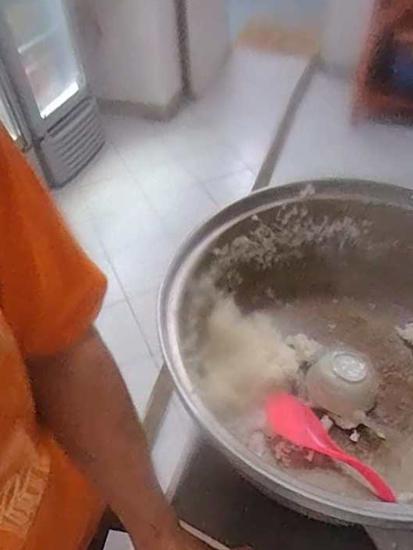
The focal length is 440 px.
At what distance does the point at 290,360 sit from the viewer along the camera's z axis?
0.66 metres

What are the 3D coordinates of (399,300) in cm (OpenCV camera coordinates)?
(31.9, 4.2, 73.3)

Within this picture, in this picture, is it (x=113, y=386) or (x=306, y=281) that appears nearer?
(x=113, y=386)

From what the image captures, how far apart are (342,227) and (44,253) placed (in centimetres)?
54.6

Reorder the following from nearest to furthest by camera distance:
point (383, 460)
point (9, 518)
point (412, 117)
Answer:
point (9, 518), point (383, 460), point (412, 117)

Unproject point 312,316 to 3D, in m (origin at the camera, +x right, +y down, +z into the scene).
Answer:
(0.178, 0.069, 0.745)

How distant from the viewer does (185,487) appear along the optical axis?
554 mm

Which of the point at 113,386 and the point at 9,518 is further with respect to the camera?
the point at 113,386

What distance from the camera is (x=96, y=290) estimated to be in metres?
0.42

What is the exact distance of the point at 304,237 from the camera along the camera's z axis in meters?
0.74

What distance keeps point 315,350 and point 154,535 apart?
1.158 ft

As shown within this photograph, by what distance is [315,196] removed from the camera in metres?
0.69

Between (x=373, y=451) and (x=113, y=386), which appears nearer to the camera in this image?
(x=113, y=386)

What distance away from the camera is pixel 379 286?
0.76 metres

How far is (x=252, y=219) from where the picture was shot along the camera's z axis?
2.232ft

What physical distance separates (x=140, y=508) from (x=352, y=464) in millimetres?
290

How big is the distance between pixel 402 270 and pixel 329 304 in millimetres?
129

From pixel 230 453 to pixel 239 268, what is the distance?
367 mm

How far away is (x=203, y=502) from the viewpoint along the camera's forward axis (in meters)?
0.55

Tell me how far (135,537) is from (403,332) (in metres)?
0.49

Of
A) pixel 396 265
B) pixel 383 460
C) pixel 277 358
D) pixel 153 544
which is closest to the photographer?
pixel 153 544

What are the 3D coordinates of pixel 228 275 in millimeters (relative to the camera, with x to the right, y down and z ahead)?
(37, 1, 739)

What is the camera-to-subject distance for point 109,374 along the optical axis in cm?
44.1
